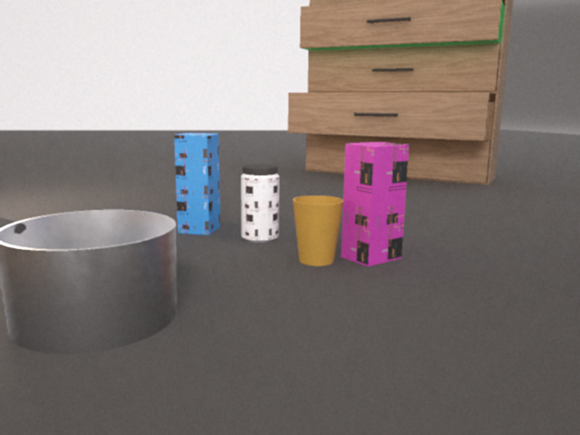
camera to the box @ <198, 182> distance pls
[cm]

99.7 cm

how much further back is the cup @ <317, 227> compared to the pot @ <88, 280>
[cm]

29.5 cm

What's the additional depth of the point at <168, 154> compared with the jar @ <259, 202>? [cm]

168.8 cm

